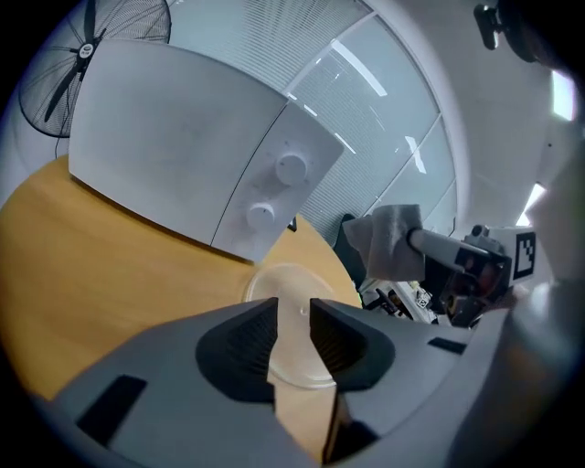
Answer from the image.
What's the 3D distance point (189, 165) to the cloth @ (388, 239)? A rough figure will do.
261 millimetres

What's the 3D distance point (260, 171) to the plate @ (274, 281)? A rough figure will do.
199 millimetres

What's the 3D distance point (261, 212) to point (417, 237)? A rough figure will do.
198 millimetres

What's the 3D distance point (175, 295) to point (318, 221)? A rough figure will do.
1077 millimetres

Checking: how far is the plate @ (274, 281) from my camera right now? A rough figure will do.
260 millimetres

Give me the range from the camera to the cloth @ (388, 239). A rough figure will do.
146 millimetres

Determine whether point (175, 295) is located at a distance greater than 80 millimetres from the camera.
yes

Depth ordering question: point (189, 165) in front of point (277, 234) relative to the camera?
yes

